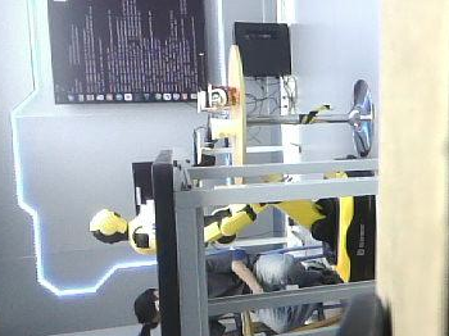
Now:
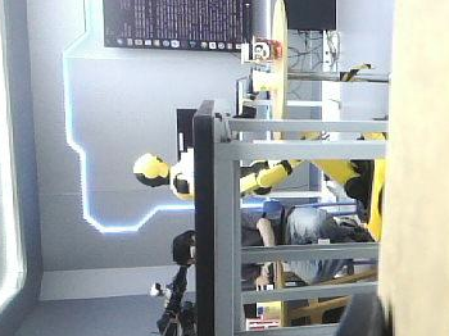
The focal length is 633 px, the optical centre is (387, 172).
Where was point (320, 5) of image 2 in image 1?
[274, 51]
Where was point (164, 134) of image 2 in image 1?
[120, 189]
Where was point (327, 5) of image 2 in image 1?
[282, 51]
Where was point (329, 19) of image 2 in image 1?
[284, 64]
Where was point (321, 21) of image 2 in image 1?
[277, 66]
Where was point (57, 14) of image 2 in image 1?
[4, 74]
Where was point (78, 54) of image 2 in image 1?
[27, 113]
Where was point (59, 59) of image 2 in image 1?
[8, 119]
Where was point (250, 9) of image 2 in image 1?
[204, 59]
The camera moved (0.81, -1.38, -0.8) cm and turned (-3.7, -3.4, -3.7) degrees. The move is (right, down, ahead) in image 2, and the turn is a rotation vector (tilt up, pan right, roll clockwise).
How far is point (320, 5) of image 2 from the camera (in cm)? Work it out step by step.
Same point in image 1: (274, 51)
Lens distortion: small
Without the rotation = (274, 51) rotated by (3.7, 3.4, 3.7) degrees = (320, 3)
Shift in y = 3 - 5 = -2 px, too small to triangulate
Depth by eye ~ 545.6 cm
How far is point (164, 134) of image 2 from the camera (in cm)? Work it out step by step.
Same point in image 1: (120, 189)
Lens distortion: small
Without the rotation = (120, 189) rotated by (3.7, 3.4, 3.7) degrees = (164, 132)
Shift in y = 132 - 134 = -2 px, too small to triangulate
Depth by eye ~ 589.2 cm
